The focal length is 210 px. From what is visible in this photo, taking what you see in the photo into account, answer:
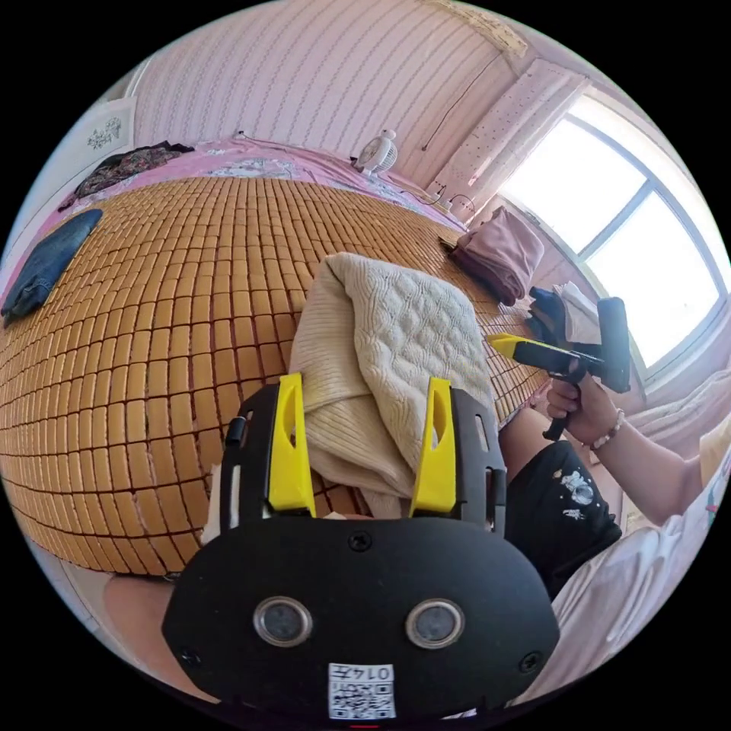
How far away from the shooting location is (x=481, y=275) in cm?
59.1

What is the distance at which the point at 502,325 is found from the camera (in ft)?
1.84

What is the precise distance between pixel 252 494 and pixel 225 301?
25.1 cm

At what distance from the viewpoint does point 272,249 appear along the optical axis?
30.5 centimetres

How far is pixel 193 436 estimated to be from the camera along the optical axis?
0.15 metres

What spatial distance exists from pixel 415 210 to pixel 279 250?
0.87 meters

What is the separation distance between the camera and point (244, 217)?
1.056ft

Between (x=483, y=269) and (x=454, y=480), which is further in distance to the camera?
(x=483, y=269)

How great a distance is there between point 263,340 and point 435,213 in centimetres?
128.5

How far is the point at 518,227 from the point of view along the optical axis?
56.7 cm

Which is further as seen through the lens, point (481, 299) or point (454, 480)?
point (481, 299)

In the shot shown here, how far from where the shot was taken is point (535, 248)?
1.849ft

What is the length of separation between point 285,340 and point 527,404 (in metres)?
0.58

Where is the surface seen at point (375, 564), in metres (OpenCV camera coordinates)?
(0.002, 0.047, 0.040)

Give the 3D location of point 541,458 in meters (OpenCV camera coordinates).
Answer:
(0.335, 0.169, 0.316)

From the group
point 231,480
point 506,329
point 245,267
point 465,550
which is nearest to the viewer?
point 465,550

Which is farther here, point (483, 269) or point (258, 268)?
point (483, 269)

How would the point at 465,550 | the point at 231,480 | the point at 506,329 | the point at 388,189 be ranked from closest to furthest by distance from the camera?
the point at 465,550 → the point at 231,480 → the point at 506,329 → the point at 388,189

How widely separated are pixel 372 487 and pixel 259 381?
0.484ft

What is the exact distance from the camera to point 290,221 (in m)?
0.38

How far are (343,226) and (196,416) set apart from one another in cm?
50.4

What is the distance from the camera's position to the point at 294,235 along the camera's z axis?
35.0cm

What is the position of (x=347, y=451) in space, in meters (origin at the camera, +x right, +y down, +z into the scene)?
(-0.016, 0.059, 0.153)
